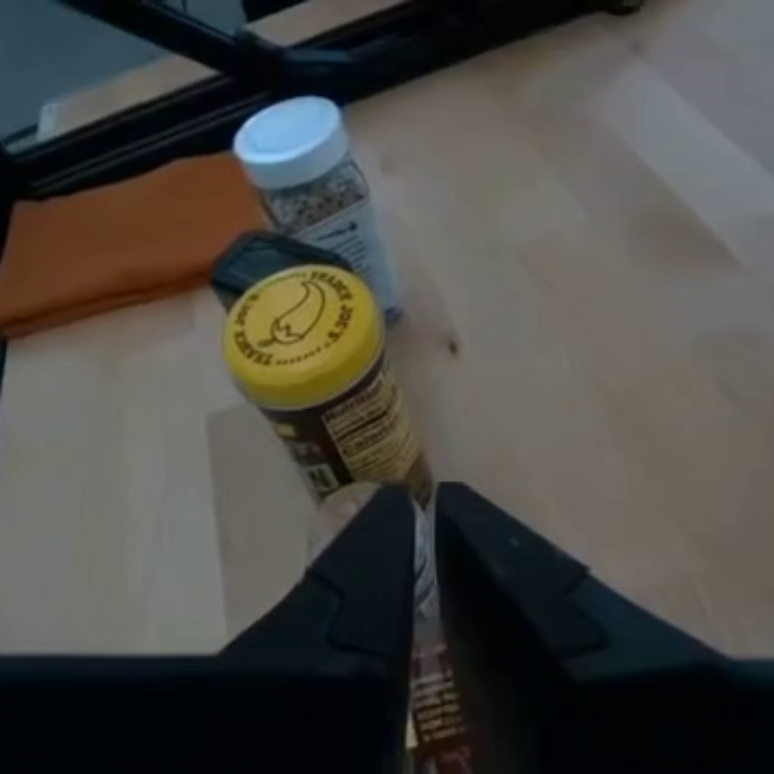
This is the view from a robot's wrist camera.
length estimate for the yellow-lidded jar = 7.3 centimeters.
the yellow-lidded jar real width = 4.0 centimeters.
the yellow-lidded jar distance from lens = 20.5 centimeters.
